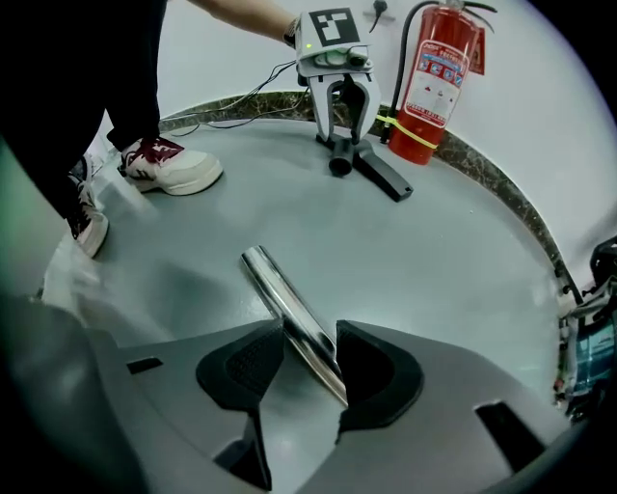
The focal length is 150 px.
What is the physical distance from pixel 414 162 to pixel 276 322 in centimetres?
46.1

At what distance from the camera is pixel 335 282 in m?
0.154

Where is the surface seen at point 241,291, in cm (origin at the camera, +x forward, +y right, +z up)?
(14.4, -7.3, -4.7)

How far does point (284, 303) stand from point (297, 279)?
31 millimetres

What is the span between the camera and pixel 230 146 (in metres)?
0.303

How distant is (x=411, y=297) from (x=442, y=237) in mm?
134

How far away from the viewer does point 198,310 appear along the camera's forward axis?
13.0 centimetres

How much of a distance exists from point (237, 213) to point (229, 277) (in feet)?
0.311

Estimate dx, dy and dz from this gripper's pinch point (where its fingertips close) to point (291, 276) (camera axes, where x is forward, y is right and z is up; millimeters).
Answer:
(49, -13, 22)

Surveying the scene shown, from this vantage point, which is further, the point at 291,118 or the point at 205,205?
the point at 291,118

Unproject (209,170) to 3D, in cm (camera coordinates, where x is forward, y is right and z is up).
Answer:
(20.7, -17.5, 13.6)

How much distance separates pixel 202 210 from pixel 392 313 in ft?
0.973

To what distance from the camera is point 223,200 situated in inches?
8.16

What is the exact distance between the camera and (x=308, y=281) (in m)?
0.154

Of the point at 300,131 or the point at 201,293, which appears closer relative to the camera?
the point at 201,293

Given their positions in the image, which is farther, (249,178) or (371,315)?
(249,178)

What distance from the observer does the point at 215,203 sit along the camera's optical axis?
204 millimetres

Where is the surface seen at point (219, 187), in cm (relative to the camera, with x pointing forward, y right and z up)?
(22.2, -16.0, 10.7)

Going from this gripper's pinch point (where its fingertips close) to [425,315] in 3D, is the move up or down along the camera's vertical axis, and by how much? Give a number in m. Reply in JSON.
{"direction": "down", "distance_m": 0.027}

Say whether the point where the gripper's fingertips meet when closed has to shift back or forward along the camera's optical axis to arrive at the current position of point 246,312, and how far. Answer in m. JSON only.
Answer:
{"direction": "forward", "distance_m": 0.029}

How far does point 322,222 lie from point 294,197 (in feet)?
0.204

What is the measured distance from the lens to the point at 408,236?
0.188 metres

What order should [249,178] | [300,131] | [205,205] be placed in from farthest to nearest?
[300,131]
[249,178]
[205,205]

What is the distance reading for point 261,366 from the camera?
0.236ft

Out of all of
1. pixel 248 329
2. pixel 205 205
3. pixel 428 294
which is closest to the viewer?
pixel 248 329

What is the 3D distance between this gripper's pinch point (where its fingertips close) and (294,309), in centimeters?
2.6

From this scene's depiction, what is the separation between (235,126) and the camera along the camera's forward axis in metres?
0.380
